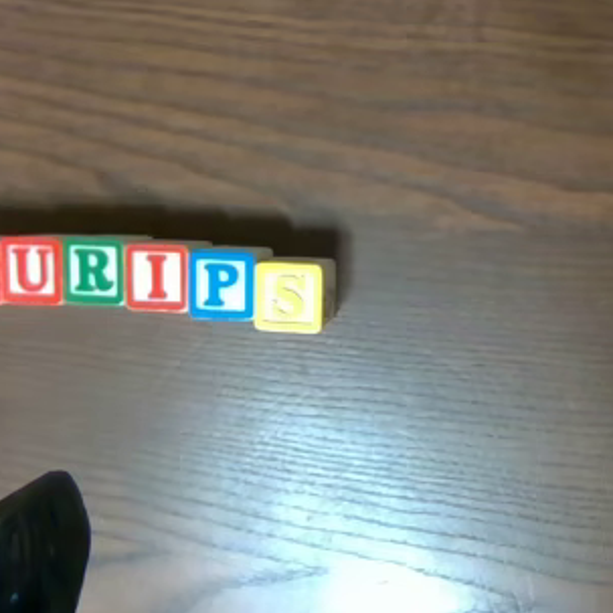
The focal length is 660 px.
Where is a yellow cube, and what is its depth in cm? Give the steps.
Position in the image: (290, 296)
Opposite edges: (293, 259), (293, 332)
Size in pixels = 332 − 259 = 73 px
Physical size ≈ 3.2 cm
Distance = focal length × physical size ÷ size in pixels = 660 × 3.2 ÷ 73 = 28.9 cm
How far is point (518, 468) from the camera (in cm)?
31.3
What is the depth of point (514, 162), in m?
0.300
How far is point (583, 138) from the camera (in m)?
0.295
